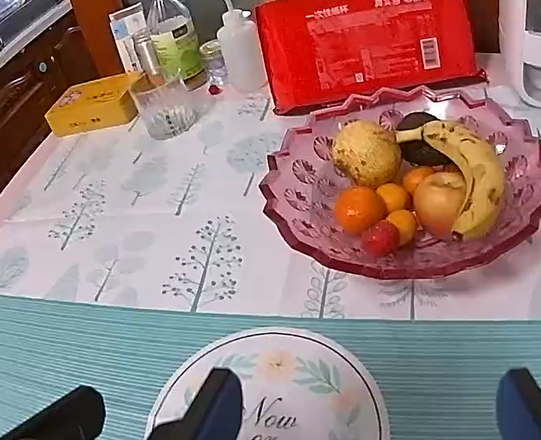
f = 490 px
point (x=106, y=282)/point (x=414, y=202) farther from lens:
point (x=106, y=282)
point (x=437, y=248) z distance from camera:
43.2 centimetres
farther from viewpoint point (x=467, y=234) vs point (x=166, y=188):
point (x=166, y=188)
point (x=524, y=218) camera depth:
36.6 centimetres
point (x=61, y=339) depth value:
48.3 centimetres
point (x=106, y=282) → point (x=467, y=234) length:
38.5 centimetres
